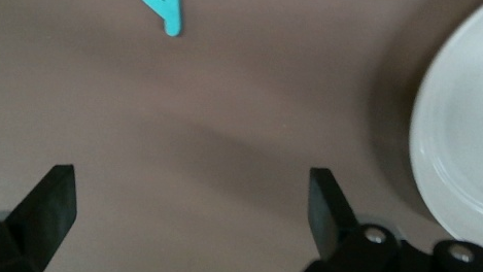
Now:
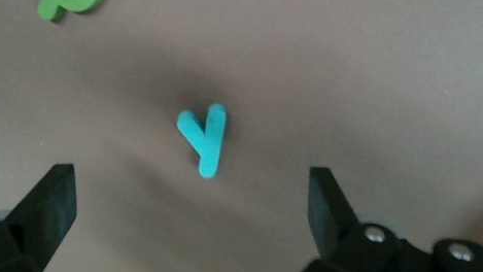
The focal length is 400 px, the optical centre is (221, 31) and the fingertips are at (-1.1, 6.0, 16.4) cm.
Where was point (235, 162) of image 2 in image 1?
[194, 21]
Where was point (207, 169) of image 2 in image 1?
[172, 29]
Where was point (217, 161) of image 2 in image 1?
[179, 22]
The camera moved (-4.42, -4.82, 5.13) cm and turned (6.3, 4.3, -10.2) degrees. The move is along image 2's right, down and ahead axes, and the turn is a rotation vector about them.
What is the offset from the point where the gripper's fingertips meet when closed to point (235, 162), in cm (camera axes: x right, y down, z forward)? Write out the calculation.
In image 1: (194, 21)
Lens distortion: small
Without the rotation = (194, 21) rotated by (-6.3, -4.3, 10.2) degrees = (162, 58)
Shift in y = 58 - 162 = -104 px
Pixels from centre = 58 - 31 = 27 px
Depth = (focal length × move down - pixels from centre × move ahead) / shift = (400 × (-4.82) - 27 × 5.13) / (-104) = (-1928 - 138.51) / (-104) = -2066.51 / (-104) = 19.9 cm
Right of the camera = (x - centre x) × depth / focal length = (235 - 221) × 19.9 / 400 = 0.7 cm
Down from the camera = (y - centre y) × depth / focal length = (162 - 31) × 19.9 / 400 = 6.5 cm
From the fingertips = (right, down, depth) - fingertips = (0.7, 6.5, 19.9) - (-1.1, 6.0, 16.4) = (1.8, 0.5, 3.5) cm
Between the fingers? no
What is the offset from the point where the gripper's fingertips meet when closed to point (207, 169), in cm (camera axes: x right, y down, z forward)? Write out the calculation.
In image 1: (172, 29)
Lens distortion: small
Without the rotation = (172, 29) rotated by (-6.3, -4.3, 10.2) degrees = (138, 62)
Shift in y = 62 - 169 = -107 px
Pixels from centre = 62 - 31 = 31 px
Depth = (focal length × move down - pixels from centre × move ahead) / shift = (400 × (-4.82) - 31 × 5.13) / (-107) = (-1928 - 159.03) / (-107) = -2087.03 / (-107) = 19.5 cm
Right of the camera = (x - centre x) × depth / focal length = (207 - 221) × 19.5 / 400 = -0.7 cm
Down from the camera = (y - centre y) × depth / focal length = (169 - 31) × 19.5 / 400 = 6.7 cm
From the fingertips = (right, down, depth) - fingertips = (-0.7, 6.7, 19.5) - (-1.1, 6.0, 16.4) = (0.4, 0.7, 3.1) cm
Between the fingers? no
